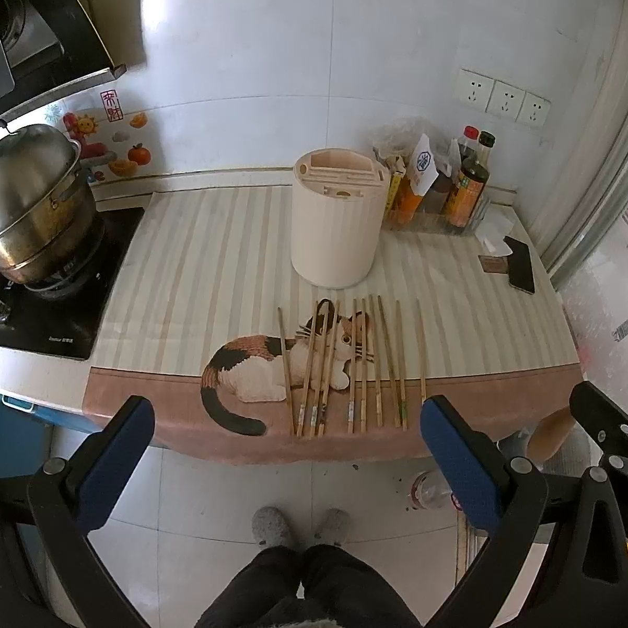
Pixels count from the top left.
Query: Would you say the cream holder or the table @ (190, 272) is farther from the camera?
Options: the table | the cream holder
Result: the table
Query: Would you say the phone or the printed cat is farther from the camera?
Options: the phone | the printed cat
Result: the phone
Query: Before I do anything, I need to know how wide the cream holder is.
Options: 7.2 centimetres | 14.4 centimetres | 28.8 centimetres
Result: 14.4 centimetres
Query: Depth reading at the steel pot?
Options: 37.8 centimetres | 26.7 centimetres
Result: 37.8 centimetres
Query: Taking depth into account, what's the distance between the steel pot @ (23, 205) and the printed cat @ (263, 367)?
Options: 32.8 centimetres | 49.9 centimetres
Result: 49.9 centimetres
